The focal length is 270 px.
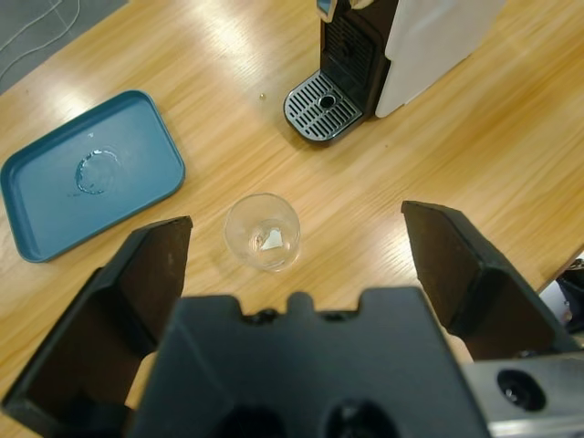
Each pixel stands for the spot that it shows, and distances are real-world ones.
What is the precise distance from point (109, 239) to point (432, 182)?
1.352 feet

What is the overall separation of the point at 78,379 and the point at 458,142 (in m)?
0.409

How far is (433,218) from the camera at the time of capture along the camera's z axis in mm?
97

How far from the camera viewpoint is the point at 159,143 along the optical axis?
366 mm

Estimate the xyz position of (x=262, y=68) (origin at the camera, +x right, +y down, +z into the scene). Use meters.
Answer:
(-0.050, -0.236, 0.380)

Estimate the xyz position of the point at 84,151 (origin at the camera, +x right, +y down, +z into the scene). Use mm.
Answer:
(-294, -116, 370)

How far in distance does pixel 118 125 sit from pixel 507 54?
1.794 ft

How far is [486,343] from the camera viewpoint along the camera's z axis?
0.077 metres

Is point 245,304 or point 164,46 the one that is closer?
point 245,304

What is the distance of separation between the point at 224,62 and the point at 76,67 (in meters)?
0.231

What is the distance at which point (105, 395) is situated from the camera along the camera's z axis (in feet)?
0.228

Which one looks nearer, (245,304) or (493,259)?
(493,259)

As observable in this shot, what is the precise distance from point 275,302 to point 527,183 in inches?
13.34

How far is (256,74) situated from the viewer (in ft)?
1.244

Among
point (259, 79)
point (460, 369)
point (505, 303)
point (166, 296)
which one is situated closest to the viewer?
point (460, 369)

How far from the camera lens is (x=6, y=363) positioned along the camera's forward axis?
0.320 meters

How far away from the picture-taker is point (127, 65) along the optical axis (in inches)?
15.54

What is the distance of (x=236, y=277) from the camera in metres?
0.327

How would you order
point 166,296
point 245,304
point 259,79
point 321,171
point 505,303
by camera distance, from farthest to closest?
point 259,79, point 321,171, point 245,304, point 166,296, point 505,303

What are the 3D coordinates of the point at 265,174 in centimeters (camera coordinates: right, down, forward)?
(-4.3, -8.0, 35.1)

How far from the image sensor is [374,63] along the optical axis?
0.261m

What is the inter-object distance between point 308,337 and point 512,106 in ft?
1.471

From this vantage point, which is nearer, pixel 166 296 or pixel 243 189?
pixel 166 296
